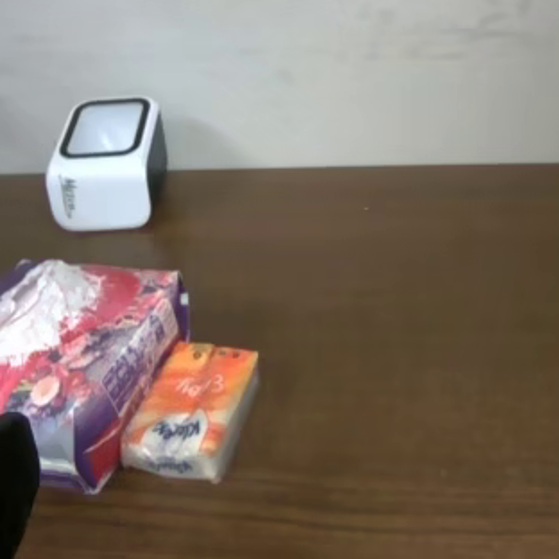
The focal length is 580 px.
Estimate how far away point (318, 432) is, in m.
0.313
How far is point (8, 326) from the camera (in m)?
0.304
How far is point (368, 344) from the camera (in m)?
0.374
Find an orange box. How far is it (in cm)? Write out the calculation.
Pixel: (180, 436)
Edge pixels: (166, 475), (214, 346)
Size in the image = √((214 - 166)² + (475 - 346)²) = 138 px
Actual size ≈ 7.4 cm
Depth = focal length · actual size / size in the image = 580 · 7.4 / 138 = 31.1 cm
